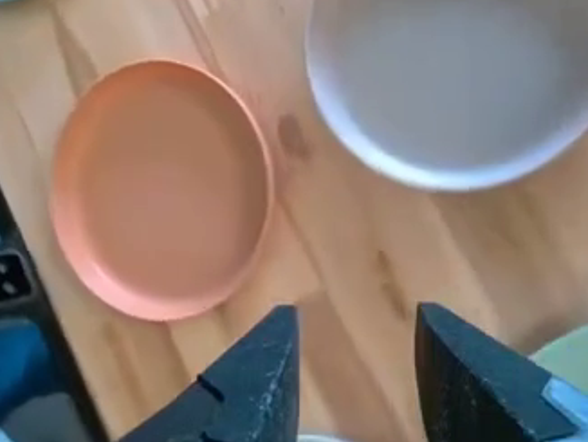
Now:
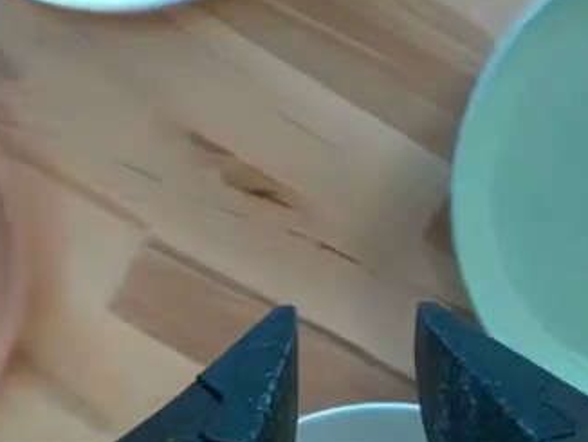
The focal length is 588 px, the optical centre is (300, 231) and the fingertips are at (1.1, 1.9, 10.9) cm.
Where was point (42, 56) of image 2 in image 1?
[326, 160]
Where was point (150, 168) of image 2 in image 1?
[345, 255]
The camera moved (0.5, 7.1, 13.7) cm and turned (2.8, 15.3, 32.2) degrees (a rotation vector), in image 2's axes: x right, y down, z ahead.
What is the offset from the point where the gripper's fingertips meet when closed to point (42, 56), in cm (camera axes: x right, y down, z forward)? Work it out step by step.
Match in image 1: (326, 160)
Lens distortion: small
Corrected for the turn = (326, 160) rotated by (-2.8, -15.3, -32.2) degrees = (140, 227)
Parallax in y = 227 - 56 = 171 px
Pixels from centre = 227 - 231 = -4 px
Depth = (focal length × move down - pixels from centre × move ahead) / parallax = (588 × 7.1 - (-4) × 13.7) / 171 = (4174.8 - (-54.8)) / 171 = 4229.6 / 171 = 24.7 cm
Right of the camera ≈ -11.0 cm
Down from the camera ≈ -7.4 cm
From the fingertips = (right, down, depth) - fingertips = (-11.0, -7.4, 24.7) - (1.1, 1.9, 10.9) = (-12.1, -9.3, 13.8) cm
Is that point where the fingertips would close? no
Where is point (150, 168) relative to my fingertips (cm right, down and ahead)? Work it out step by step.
Match in image 1: (345, 255)
Lens distortion: small
Corrected for the turn = (345, 255) rotated by (-2.8, -15.3, -32.2) degrees = (209, 298)
Parallax in y = 298 - 168 = 130 px
Pixels from centre = 298 - 231 = 67 px
Depth = (focal length × move down - pixels from centre × move ahead) / parallax = (588 × 7.1 - 67 × 13.7) / 130 = (4174.8 - 917.9) / 130 = 3256.9 / 130 = 25.1 cm
Right of the camera = (x - centre x) × depth / focal length = (150 - 300) × 25.1 / 588 = -6.4 cm
Down from the camera = (y - centre y) × depth / focal length = (168 - 231) × 25.1 / 588 = -2.7 cm
From the fingertips = (right, down, depth) - fingertips = (-6.4, -2.7, 25.1) - (1.1, 1.9, 10.9) = (-7.5, -4.6, 14.2) cm
Is that point where the fingertips would close? no
